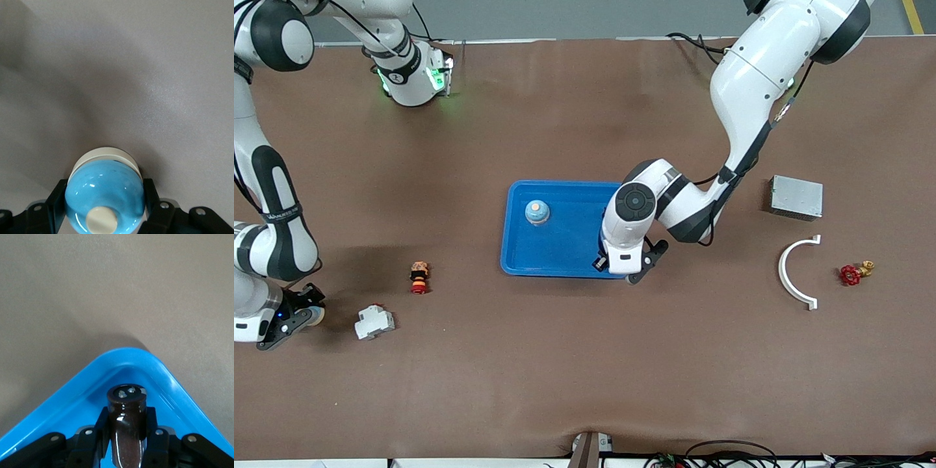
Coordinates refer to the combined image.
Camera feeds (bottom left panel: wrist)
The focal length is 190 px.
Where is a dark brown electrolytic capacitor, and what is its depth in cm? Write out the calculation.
Pixel: (126, 411)
Opposite edges: (111, 426), (146, 426)
Size in pixels = 146 - 111 = 35 px
True size ≈ 2.5 cm
Depth = focal length · true size / size in pixels = 190 · 2.5 / 35 = 13.6 cm
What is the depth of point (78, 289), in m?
0.16
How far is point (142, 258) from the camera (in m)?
0.15
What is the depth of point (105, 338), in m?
0.17
